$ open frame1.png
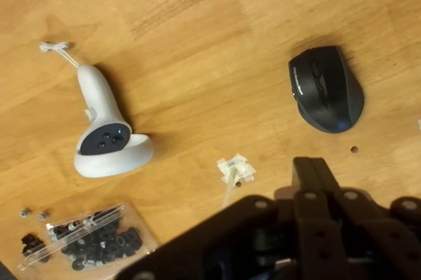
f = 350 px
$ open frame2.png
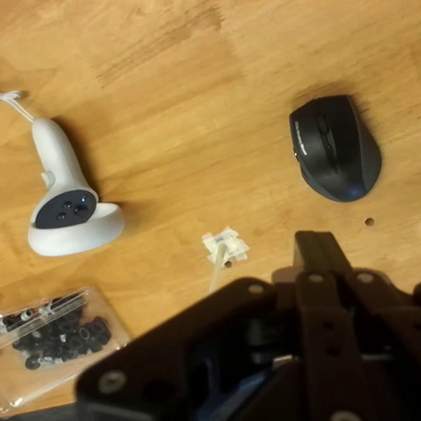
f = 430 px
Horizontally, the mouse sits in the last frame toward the right.
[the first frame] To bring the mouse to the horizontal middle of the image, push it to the left.
